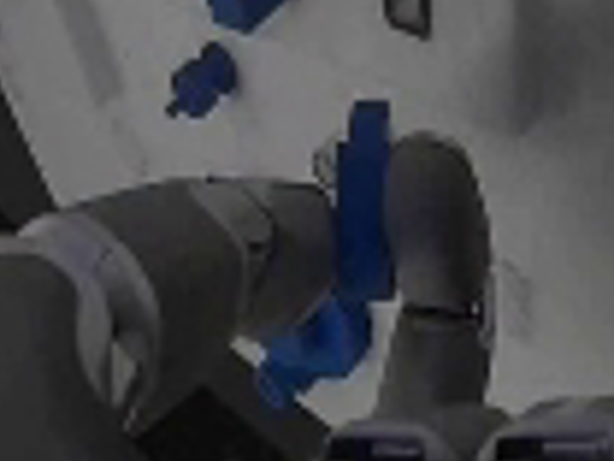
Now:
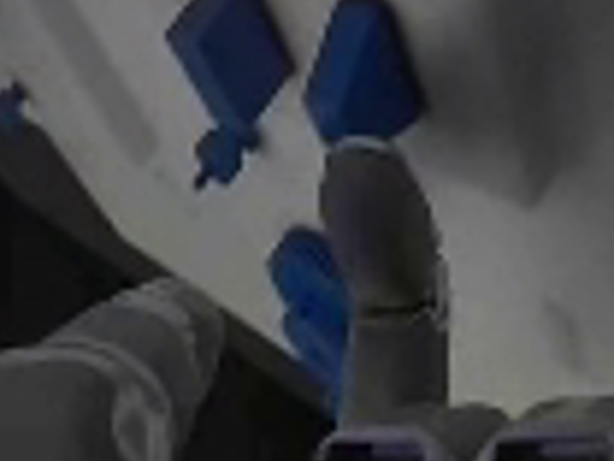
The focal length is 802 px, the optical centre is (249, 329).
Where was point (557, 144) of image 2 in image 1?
[547, 83]
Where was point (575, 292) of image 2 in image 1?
[537, 251]
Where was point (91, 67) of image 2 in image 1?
out of view
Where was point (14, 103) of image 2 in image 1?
out of view
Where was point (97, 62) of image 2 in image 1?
out of view
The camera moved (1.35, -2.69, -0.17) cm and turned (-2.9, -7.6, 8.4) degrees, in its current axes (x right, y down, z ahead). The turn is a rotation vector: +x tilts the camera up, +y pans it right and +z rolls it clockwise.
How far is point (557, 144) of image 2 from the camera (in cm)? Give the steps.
Same point in image 1: (547, 83)
Lens distortion: too large to triangulate
Depth ≈ 13.5 cm
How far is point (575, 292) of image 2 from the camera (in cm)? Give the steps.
Same point in image 1: (537, 251)
Lens distortion: too large to triangulate
Depth ≈ 16.3 cm
